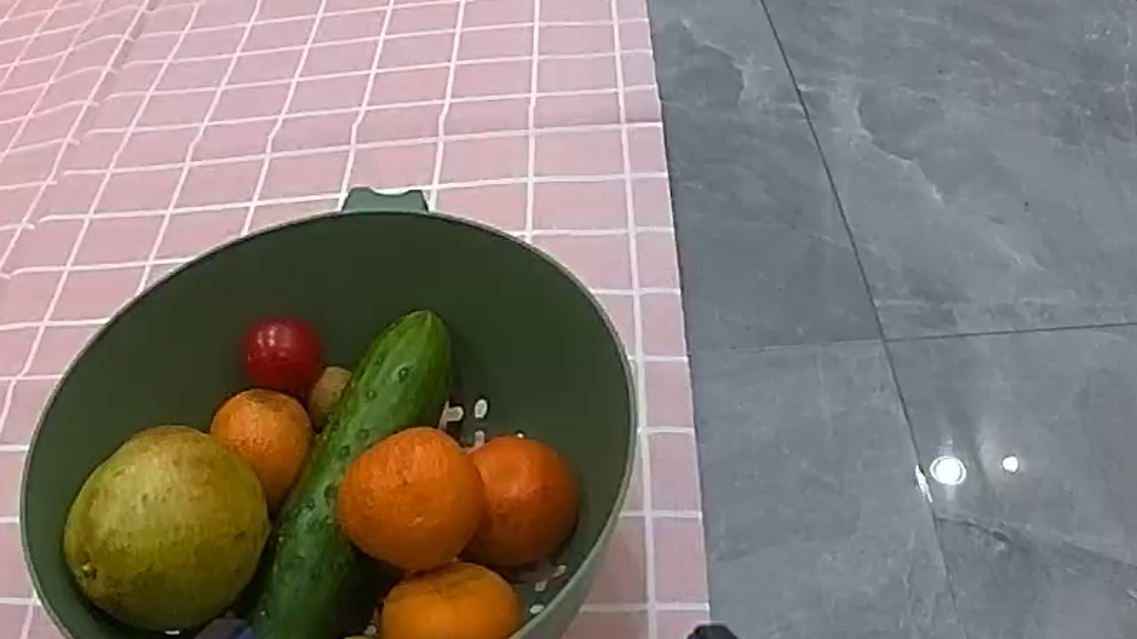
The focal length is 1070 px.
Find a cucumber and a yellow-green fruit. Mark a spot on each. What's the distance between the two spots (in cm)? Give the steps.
Cucumber: at (317, 579), depth: about 34.1 cm
Yellow-green fruit: at (167, 528), depth: about 30.5 cm
Difference across the image: about 4.5 cm
Depth difference = 34.1 - 30.5 = 3.6 cm
Total distance = sqrt(difference across the image^2 + depth difference^2) = sqrt(4.5^2 + 3.6^2) = 5.8 cm
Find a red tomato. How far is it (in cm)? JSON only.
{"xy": [286, 348], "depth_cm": 38.7}
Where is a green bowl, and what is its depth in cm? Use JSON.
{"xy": [539, 354], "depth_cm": 37.2}
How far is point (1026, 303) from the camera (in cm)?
94.3
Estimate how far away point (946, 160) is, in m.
1.091
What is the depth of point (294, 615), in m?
0.335
